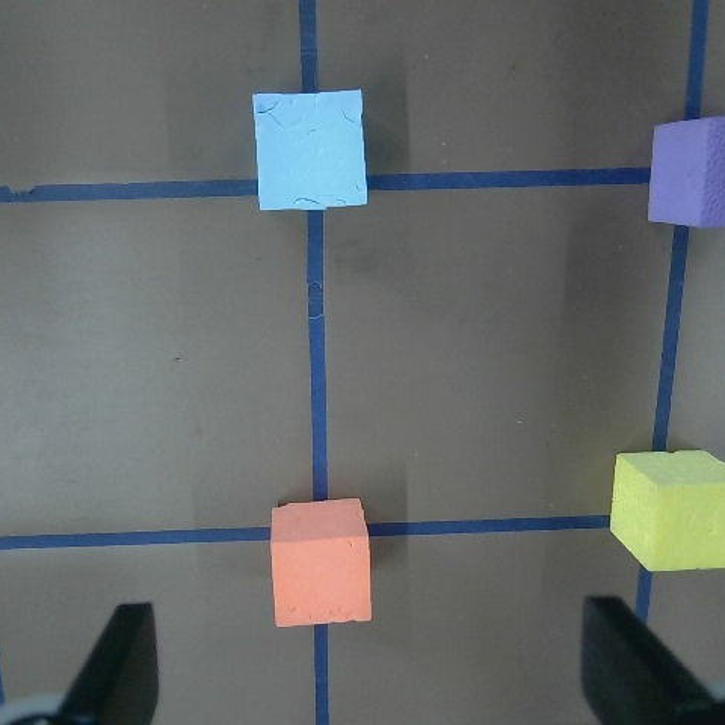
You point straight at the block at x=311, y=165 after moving 1.5 centimeters left and 14.2 centimeters up.
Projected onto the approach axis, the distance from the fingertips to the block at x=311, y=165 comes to 23.5 centimeters.
